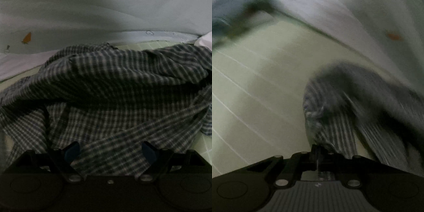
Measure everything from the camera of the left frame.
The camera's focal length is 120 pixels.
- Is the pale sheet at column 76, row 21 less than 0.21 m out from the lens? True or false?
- false
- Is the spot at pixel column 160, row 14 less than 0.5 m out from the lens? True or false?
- true
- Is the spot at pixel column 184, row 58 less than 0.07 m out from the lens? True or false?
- false
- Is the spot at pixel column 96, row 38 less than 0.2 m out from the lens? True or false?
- false
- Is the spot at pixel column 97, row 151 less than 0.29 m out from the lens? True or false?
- true
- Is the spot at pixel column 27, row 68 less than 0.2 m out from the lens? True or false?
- false
